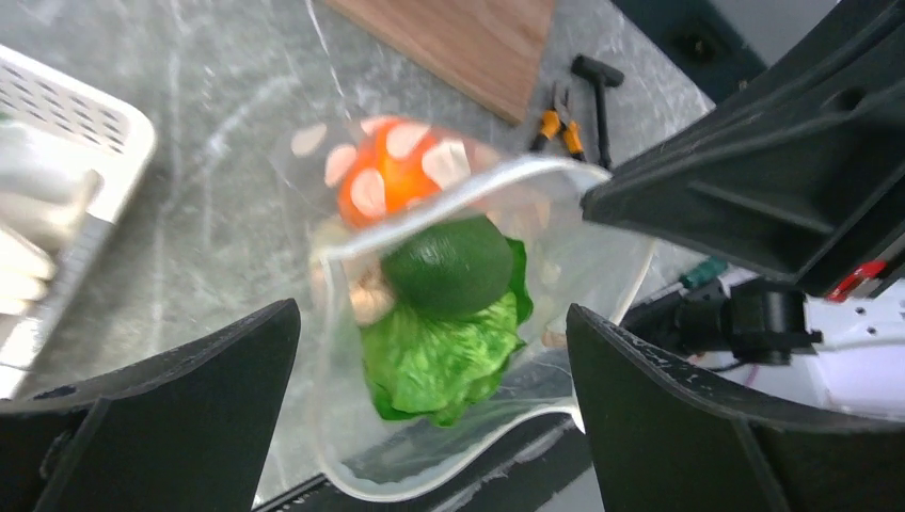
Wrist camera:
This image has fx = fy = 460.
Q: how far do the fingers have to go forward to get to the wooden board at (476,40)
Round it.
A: 0.40 m.
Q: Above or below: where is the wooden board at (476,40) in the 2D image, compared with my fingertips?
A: Above.
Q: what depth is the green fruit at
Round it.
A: 0.24 m.
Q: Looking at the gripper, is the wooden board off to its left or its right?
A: Right.
